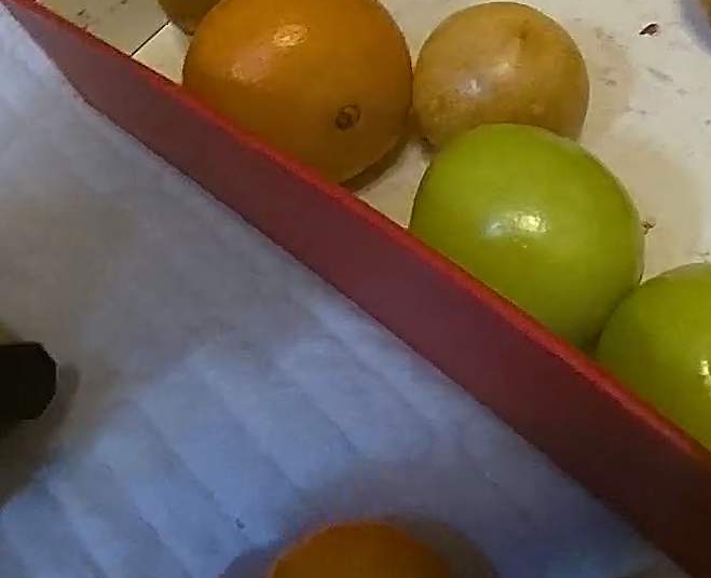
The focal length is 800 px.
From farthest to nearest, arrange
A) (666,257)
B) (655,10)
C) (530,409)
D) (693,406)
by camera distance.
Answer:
(655,10)
(666,257)
(530,409)
(693,406)

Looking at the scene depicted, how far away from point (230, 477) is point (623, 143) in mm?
131

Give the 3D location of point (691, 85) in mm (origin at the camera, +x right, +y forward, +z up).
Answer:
(93, 208, 60)

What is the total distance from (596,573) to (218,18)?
15.6 cm

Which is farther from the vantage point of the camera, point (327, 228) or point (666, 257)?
point (666, 257)

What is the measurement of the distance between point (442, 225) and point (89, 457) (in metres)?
0.104

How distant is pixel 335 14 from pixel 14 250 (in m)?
0.126

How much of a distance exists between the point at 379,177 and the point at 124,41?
0.121 meters

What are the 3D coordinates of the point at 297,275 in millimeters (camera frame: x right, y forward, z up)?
(-15, 207, 4)

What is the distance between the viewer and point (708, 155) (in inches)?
7.66

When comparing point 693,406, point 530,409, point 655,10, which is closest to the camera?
point 693,406

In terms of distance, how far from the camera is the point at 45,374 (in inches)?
7.18

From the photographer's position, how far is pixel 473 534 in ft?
0.525

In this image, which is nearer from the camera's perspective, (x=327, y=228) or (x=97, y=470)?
(x=327, y=228)

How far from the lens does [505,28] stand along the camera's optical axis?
183mm

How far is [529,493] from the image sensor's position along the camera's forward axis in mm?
163

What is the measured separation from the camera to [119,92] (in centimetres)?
20.6

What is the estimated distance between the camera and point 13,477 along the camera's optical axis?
190 mm

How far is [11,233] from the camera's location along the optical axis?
242 mm

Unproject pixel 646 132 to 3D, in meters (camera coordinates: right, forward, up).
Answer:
(0.077, 0.203, 0.044)

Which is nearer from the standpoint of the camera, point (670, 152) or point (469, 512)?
point (469, 512)

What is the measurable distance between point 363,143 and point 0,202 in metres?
0.134

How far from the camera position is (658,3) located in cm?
22.6
